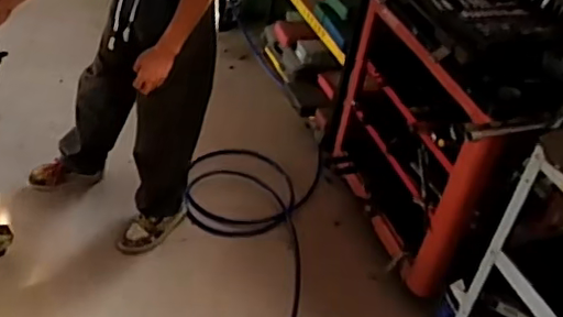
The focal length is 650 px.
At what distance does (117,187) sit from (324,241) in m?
0.676

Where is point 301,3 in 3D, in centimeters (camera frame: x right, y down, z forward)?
(7.6, -58.5, 245.2)

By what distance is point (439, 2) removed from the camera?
164.2 cm

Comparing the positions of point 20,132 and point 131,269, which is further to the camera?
point 20,132

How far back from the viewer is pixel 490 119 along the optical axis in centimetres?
149.0

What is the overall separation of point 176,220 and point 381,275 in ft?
2.095

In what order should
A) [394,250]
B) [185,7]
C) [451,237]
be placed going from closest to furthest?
[185,7]
[451,237]
[394,250]

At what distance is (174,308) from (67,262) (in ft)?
1.161

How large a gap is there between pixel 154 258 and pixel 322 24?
1.001 meters

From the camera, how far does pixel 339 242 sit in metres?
2.033

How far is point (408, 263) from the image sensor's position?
1.919m

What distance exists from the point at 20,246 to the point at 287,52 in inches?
49.91

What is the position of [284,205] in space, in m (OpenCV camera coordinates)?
(0.005, 0.149, 2.130)

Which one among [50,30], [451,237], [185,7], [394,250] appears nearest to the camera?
[185,7]

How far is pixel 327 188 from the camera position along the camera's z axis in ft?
7.177

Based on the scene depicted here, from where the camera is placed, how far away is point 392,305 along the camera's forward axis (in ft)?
6.290

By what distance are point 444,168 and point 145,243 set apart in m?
0.884

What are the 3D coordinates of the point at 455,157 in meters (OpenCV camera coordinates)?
(0.421, -0.005, 1.669)

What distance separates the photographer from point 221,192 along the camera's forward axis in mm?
2164

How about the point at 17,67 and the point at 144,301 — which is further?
the point at 17,67

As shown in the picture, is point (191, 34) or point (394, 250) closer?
point (191, 34)

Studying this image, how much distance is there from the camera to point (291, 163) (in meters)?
2.614

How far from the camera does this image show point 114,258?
193.9 cm
